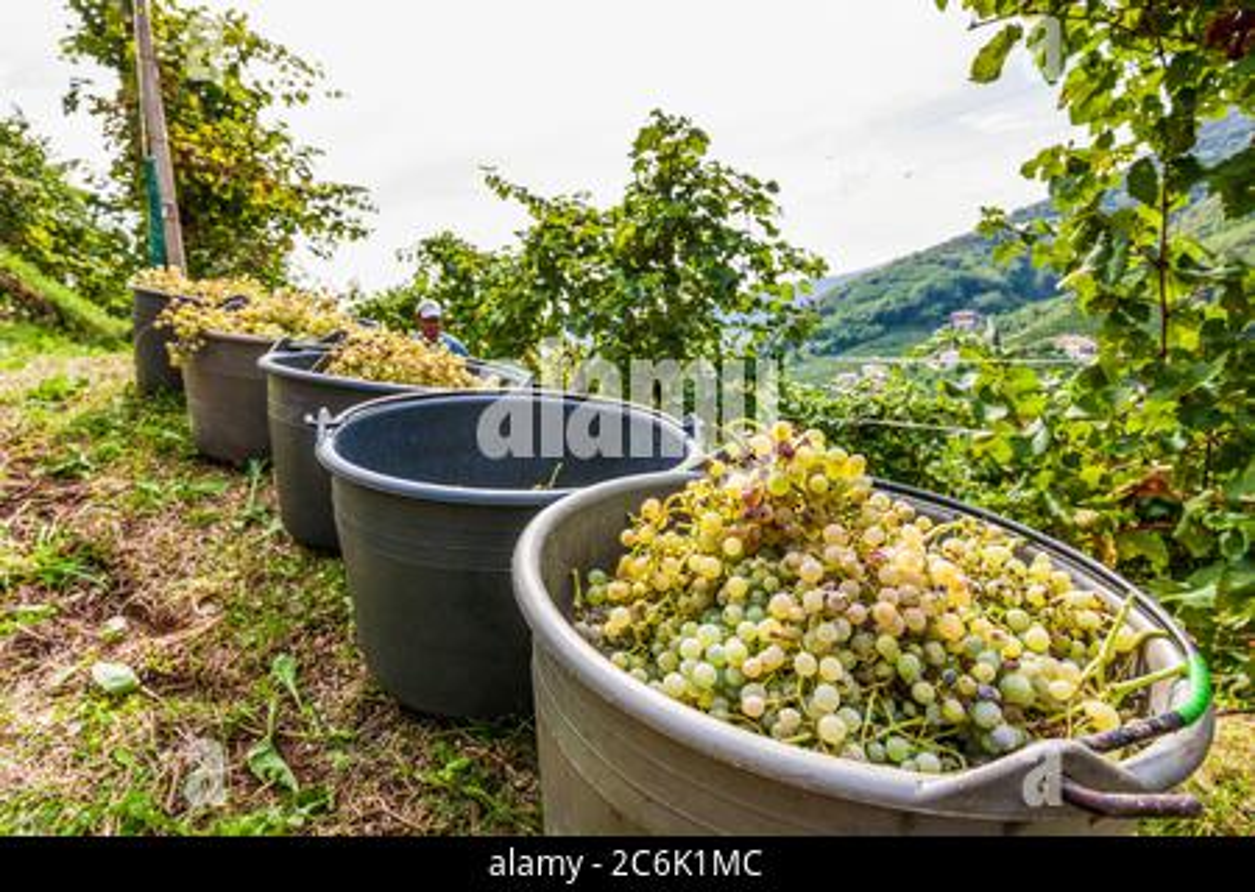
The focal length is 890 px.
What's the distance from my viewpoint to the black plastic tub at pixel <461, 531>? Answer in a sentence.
The black plastic tub at pixel <461, 531> appears at a camera distance of 101.8 cm.
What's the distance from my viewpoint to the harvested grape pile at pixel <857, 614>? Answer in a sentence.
The harvested grape pile at pixel <857, 614> appears at a camera distance of 64.6 cm.
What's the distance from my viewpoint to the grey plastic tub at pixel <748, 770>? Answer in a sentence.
The grey plastic tub at pixel <748, 770> appears at a camera distance of 54.7 cm.
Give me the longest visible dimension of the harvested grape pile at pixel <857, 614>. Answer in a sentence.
Along its longest axis, the harvested grape pile at pixel <857, 614> measures 44.3 cm.
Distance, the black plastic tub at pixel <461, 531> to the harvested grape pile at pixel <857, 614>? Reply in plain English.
Straight-line distance, the black plastic tub at pixel <461, 531> to the harvested grape pile at pixel <857, 614>: 51.6 cm.
